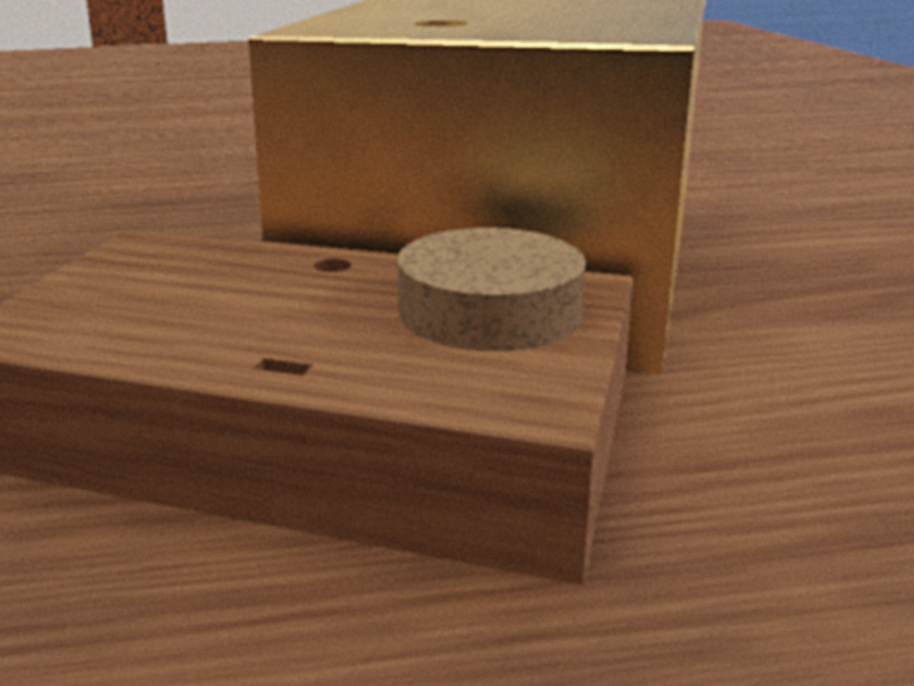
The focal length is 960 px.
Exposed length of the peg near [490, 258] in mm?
11 millimeters

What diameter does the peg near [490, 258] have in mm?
35 millimeters

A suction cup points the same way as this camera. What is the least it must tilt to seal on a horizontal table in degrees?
64°

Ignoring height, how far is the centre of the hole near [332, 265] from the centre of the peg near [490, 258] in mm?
41 millimeters

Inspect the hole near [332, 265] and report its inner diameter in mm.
8 millimeters

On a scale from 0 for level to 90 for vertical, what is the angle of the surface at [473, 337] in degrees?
90°

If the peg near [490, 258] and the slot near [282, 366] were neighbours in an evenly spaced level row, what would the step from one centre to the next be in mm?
43 millimeters

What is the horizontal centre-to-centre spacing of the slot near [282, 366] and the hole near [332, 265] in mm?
48 millimeters

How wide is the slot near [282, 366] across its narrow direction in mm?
5 millimeters

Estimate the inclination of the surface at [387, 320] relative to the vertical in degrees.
90°

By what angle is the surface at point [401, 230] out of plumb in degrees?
0°

